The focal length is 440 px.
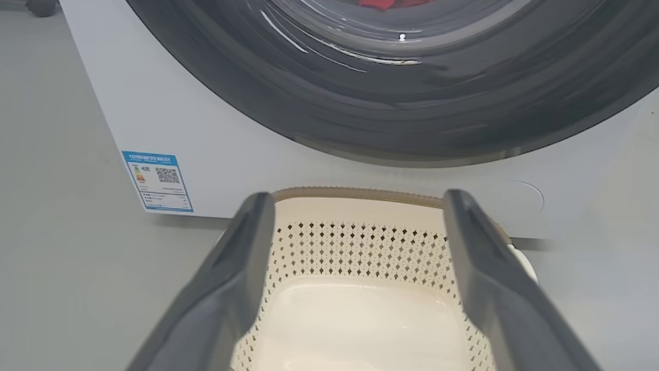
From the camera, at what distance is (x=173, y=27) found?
0.320 meters

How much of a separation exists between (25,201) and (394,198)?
49.0cm

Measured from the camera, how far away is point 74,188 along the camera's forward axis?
61.0 cm

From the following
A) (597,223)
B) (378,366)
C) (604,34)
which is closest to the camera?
(604,34)

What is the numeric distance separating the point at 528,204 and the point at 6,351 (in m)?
0.573

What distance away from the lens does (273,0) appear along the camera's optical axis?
0.324 meters

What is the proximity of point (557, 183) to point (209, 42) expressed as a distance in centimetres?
38.3

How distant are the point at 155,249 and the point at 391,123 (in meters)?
0.357

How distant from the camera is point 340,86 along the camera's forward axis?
0.335m

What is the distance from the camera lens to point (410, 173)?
0.469 meters

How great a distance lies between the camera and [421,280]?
495 mm

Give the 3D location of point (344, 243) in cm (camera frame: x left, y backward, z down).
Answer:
(-1.7, -48.2, 6.1)

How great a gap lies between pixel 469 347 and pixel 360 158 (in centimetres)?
25.0

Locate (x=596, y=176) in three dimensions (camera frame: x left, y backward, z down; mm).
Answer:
(-285, -452, -8)

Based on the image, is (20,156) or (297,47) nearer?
(297,47)

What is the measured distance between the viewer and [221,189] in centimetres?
51.9

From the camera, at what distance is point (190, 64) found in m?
0.337

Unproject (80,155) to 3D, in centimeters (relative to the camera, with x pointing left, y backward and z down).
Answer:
(36.3, -65.1, -4.4)

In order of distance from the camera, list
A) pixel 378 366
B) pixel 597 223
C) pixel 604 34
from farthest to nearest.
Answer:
pixel 597 223 → pixel 378 366 → pixel 604 34

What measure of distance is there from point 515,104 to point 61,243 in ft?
1.761

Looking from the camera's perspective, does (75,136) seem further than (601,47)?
Yes

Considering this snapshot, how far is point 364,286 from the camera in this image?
1.686 feet

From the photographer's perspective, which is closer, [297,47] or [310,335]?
[297,47]
